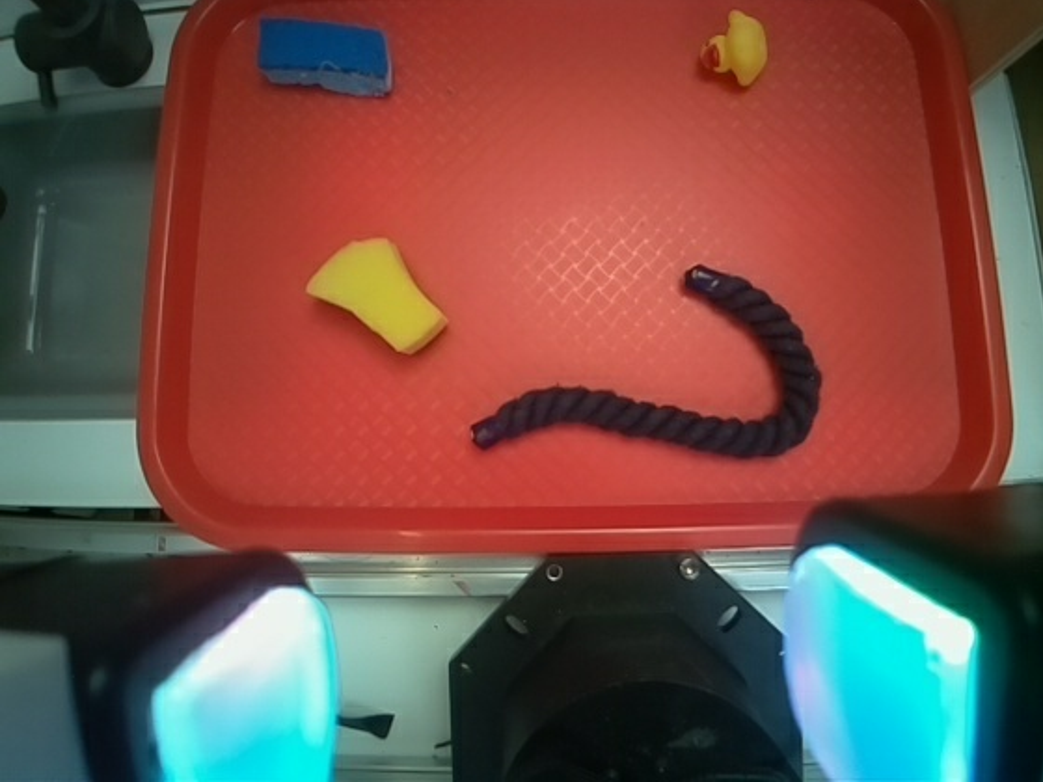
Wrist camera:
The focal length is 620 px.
Question: I'm about to grab the blue sponge near (326, 53). How wide is it? (Unit: centimeters) No need to be exact.
Answer: 3 cm.

Question: Could you work out the distance between the yellow sponge near (380, 295) and the tray near (559, 185)? (Unit: centimeters) No need to be exact.
Answer: 10 cm.

Question: Find the depth of the tray. (Unit: centimeters) No need to be exact.
Answer: 30 cm.

Question: Depth to the duck, please. (Unit: centimeters) No need to be exact.
Answer: 29 cm.

